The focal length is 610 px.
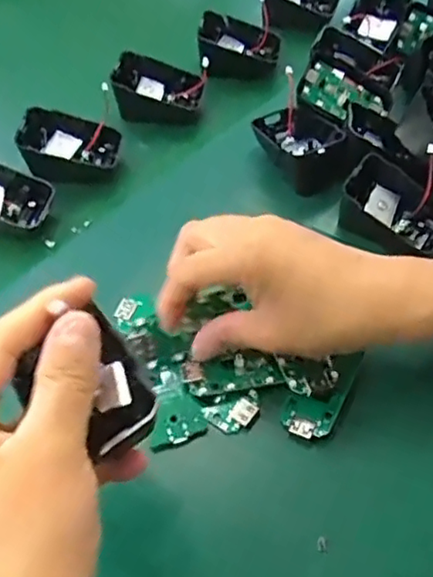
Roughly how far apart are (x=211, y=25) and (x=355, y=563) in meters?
0.41

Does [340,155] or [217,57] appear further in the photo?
[217,57]

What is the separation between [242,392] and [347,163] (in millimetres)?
170

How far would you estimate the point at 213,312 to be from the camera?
353 mm

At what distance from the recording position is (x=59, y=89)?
0.78 metres

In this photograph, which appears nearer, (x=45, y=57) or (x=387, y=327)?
(x=387, y=327)

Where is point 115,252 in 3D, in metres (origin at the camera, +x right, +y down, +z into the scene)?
(-0.074, -0.026, 0.454)

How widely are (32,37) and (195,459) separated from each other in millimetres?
597

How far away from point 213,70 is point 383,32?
0.471ft

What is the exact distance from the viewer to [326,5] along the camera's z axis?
548mm

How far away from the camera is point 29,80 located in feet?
2.49

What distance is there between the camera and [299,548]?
364mm

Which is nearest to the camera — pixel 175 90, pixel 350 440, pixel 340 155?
pixel 350 440

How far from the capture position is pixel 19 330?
22.7 cm

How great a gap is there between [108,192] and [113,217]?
2.0cm

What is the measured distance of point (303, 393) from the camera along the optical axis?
33.2cm

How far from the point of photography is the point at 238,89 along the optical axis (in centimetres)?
50.6

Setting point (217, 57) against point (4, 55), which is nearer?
point (217, 57)

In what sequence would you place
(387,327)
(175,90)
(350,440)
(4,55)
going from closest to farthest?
1. (387,327)
2. (350,440)
3. (175,90)
4. (4,55)

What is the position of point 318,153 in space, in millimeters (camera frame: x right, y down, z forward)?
(69, -92, 412)

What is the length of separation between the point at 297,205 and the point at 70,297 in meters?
0.23

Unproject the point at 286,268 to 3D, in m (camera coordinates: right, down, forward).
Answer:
(0.034, -0.010, 0.295)

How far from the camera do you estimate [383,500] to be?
36.1 centimetres
